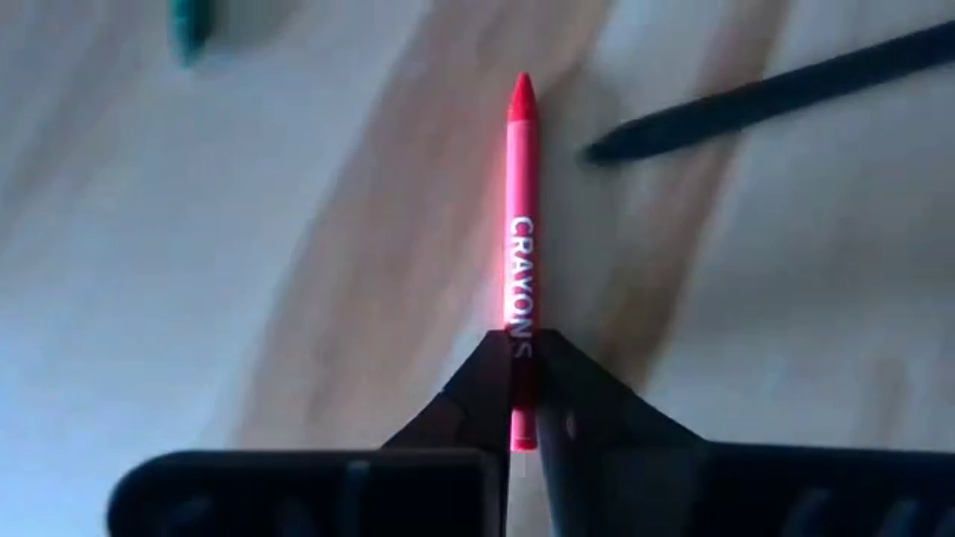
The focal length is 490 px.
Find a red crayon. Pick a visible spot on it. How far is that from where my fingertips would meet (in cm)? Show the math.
Where the fingertips would meet: pixel (525, 357), depth ≈ 11.0 cm
Red crayon: pixel (523, 299), depth ≈ 10.3 cm
Ahead = object depth − fingertip depth = 10.3 − 11.0 = -0.7 cm
Right of the fingertips ≈ -0.1 cm
Down from the fingertips ≈ -1.3 cm
Straight-line distance = √(ahead² + right² + down²) = √((-0.7)² + (-0.1)² + (-1.3)²) = 1.5 cm
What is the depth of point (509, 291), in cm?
10.4
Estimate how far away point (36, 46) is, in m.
0.115
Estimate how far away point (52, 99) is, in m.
0.114
